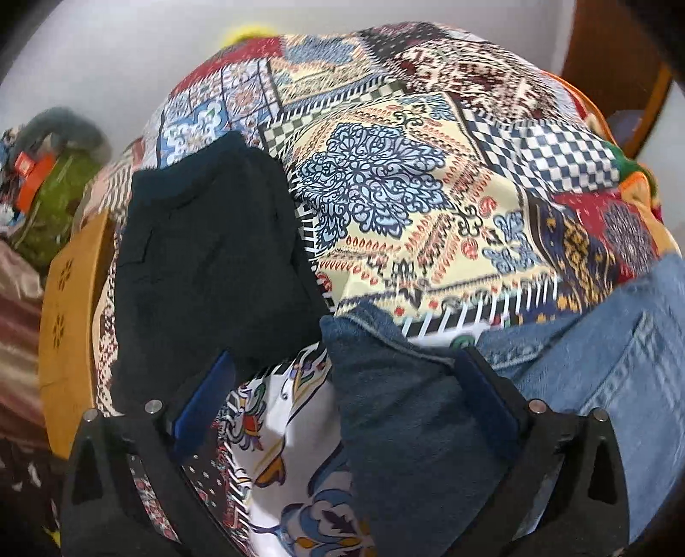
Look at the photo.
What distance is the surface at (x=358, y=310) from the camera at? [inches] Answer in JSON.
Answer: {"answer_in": 4.7}
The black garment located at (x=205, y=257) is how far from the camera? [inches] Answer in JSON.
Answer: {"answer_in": 7.2}
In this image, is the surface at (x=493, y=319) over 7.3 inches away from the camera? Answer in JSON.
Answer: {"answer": false}
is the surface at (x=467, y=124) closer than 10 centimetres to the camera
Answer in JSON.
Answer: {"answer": false}
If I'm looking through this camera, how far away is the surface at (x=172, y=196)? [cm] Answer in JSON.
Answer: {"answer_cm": 25.9}
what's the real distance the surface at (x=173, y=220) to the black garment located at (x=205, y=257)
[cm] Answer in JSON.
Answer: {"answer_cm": 11.1}
